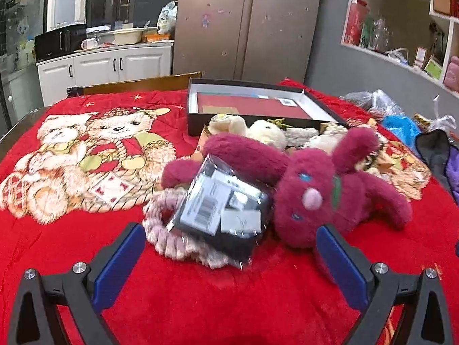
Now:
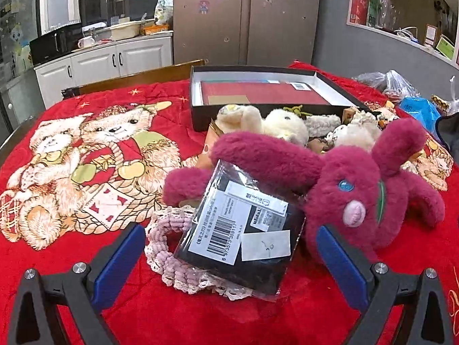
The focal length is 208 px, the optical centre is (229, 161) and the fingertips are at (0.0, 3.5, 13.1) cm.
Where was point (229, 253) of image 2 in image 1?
[211, 225]
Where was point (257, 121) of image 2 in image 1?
[242, 128]
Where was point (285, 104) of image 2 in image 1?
[269, 117]
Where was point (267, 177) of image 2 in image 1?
[244, 168]
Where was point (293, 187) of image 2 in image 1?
[265, 178]
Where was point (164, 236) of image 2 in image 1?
[160, 213]
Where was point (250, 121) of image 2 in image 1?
[236, 128]
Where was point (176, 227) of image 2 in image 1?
[170, 205]
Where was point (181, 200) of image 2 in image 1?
[176, 184]
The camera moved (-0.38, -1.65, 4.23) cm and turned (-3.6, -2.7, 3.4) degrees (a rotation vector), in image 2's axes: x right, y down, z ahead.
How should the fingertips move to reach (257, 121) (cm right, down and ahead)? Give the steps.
In image 1: (242, 128)
Lens distortion: small
Without the rotation = (242, 128) rotated by (3.6, 2.7, -3.4) degrees = (250, 113)
Shift in y = 113 - 121 = -8 px, too small to triangulate
Depth: about 21.8 cm
Right of the camera = (x - centre x) * depth / focal length = (257 - 229) * 21.8 / 208 = 2.9 cm
Down from the camera = (y - centre y) * depth / focal length = (121 - 161) * 21.8 / 208 = -4.2 cm
Offset = (right, down, depth) - fingertips = (2.9, -4.2, 21.8) - (0.0, 3.5, 13.1) = (2.9, -7.7, 8.7) cm
Would closing now pinch that exact spot? no
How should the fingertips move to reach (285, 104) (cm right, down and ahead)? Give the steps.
In image 1: (269, 117)
Lens distortion: small
Without the rotation = (269, 117) rotated by (3.6, 2.7, -3.4) degrees = (277, 100)
Shift in x = 277 - 285 = -8 px, too small to triangulate
Depth: about 27.7 cm
Right of the camera: about 7.8 cm
Down from the camera: about -7.9 cm
Offset = (right, down, depth) - fingertips = (7.8, -7.9, 27.7) - (0.0, 3.5, 13.1) = (7.8, -11.4, 14.6) cm
Would closing now pinch that exact spot? no
